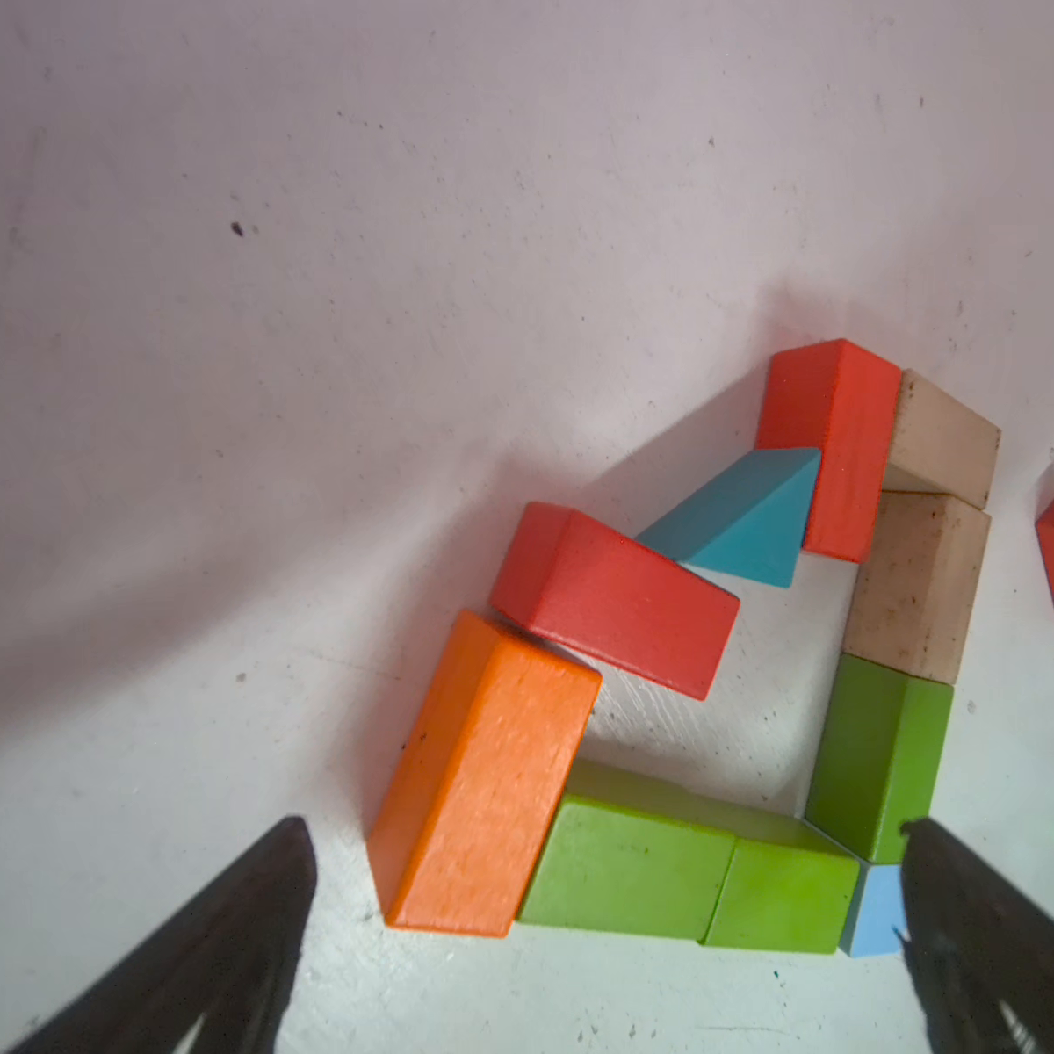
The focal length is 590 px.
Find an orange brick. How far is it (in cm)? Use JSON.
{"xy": [458, 836], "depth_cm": 12.7}
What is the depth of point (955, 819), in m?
0.28
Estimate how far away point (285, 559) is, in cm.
13.4
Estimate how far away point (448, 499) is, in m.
0.15
